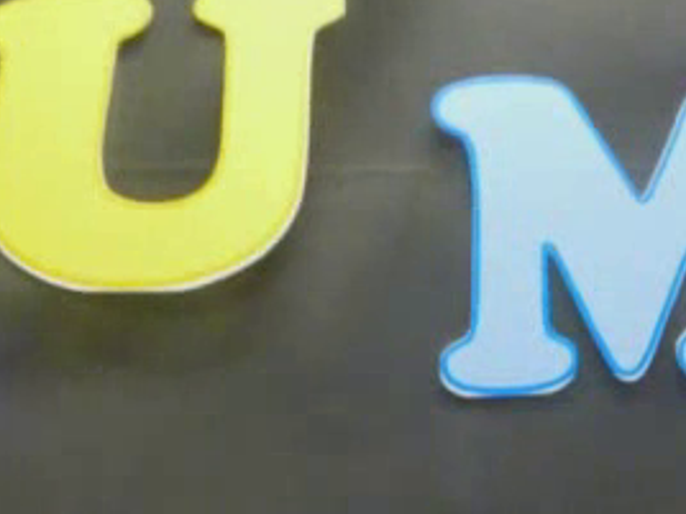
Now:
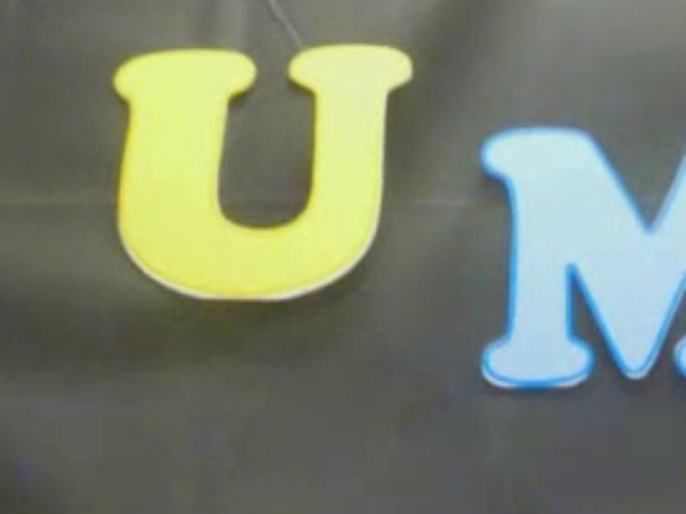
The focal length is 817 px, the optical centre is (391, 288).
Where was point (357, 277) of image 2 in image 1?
[279, 261]
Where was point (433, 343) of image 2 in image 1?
[380, 344]
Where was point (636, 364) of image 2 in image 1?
[629, 363]
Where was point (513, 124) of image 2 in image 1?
[470, 73]
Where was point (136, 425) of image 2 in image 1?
[9, 455]
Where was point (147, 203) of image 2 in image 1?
[16, 173]
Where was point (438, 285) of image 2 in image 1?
[385, 271]
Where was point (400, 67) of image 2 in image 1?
[330, 2]
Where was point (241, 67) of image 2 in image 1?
[136, 7]
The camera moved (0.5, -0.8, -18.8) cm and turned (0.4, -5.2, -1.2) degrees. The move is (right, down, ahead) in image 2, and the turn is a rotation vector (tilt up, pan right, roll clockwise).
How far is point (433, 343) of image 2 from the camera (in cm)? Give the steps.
Match in image 1: (380, 344)
Lens distortion: too large to triangulate
Depth ≈ 86.8 cm
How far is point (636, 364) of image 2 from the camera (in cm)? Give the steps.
Match in image 1: (629, 363)
Lens distortion: too large to triangulate
Depth ≈ 85.7 cm
